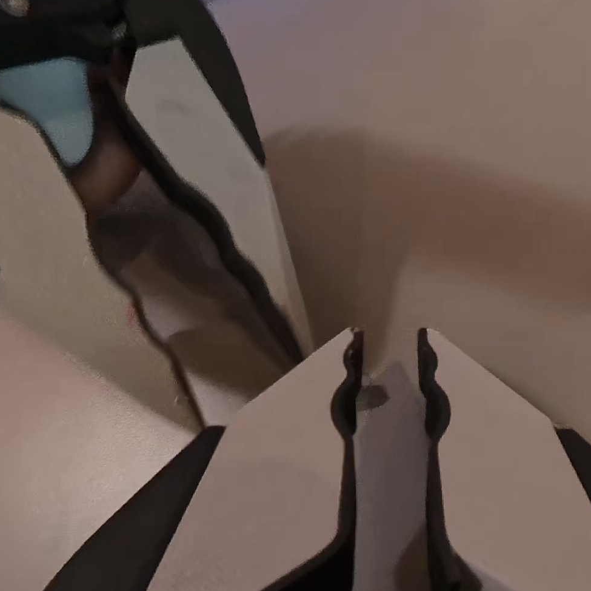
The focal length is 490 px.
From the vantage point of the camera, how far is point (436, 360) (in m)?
0.112

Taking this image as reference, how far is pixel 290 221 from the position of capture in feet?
0.732

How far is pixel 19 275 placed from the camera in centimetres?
13.6

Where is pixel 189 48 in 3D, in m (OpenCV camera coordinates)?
(-0.026, -0.067, 0.164)

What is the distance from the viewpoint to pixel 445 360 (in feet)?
0.362

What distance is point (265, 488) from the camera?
0.259 ft

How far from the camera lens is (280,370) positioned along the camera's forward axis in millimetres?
188

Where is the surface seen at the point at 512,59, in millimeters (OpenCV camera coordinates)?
(105, -107, 235)

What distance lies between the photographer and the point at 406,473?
154 mm

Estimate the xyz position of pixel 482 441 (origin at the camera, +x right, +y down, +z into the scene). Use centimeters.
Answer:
(3.5, 2.8, 8.3)

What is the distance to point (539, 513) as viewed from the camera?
0.215 feet

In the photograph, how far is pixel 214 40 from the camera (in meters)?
0.167
